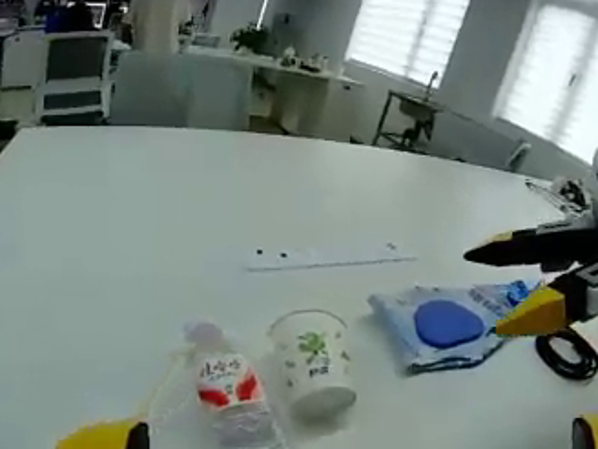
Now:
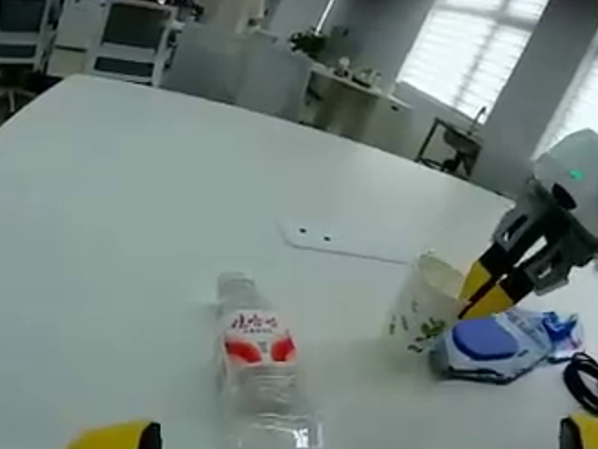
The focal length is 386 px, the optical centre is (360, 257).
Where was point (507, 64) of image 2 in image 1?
[453, 26]
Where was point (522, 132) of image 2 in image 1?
[477, 89]
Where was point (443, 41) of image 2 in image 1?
[386, 12]
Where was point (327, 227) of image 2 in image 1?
[286, 241]
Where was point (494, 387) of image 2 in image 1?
[464, 372]
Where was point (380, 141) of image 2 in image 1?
[337, 125]
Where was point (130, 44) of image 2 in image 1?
[74, 77]
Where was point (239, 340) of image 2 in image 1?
[208, 387]
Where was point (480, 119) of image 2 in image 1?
[433, 84]
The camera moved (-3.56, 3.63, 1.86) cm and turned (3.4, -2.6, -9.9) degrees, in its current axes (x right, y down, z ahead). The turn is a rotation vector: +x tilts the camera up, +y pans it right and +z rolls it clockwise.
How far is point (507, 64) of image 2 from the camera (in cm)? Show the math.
Match in image 1: (453, 26)
Lens distortion: too large to triangulate
Depth ≈ 310.7 cm
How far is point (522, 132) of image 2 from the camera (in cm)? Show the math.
Match in image 1: (477, 89)
Lens distortion: too large to triangulate
Depth ≈ 288.7 cm
